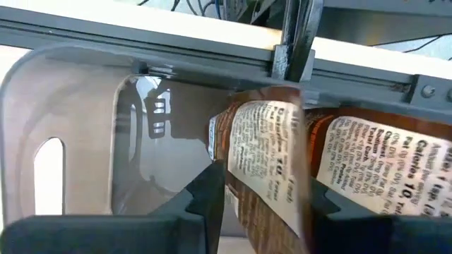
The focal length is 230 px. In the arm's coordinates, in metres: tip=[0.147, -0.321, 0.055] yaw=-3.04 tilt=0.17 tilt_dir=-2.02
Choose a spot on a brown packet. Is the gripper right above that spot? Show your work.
Brown packet: at (256, 134)
Going straight down, the gripper lands at: (248, 167)
Gap right in the image ≈ -0.002 m
Gap up in the image ≈ 0.021 m
Image right, in the arm's axes = (cos(yaw), sin(yaw)) = (cos(-3.04), sin(-3.04)) = (-0.995, -0.101)
Image up, in the arm's axes = (-sin(yaw), cos(yaw)) = (0.101, -0.995)
Move = gap right × image right + gap up × image up = -0.002 × (-0.995, -0.101) + 0.021 × (0.101, -0.995) = (0.004, -0.021) m
Target = tip + move = (0.147, -0.321) + (0.004, -0.021) = (0.151, -0.342) m
Distance to move = √(0.004² + (-0.021)²) = 0.021 m
Lined up (within 0.02 m)? 0.021 ≥ 0.02, so no
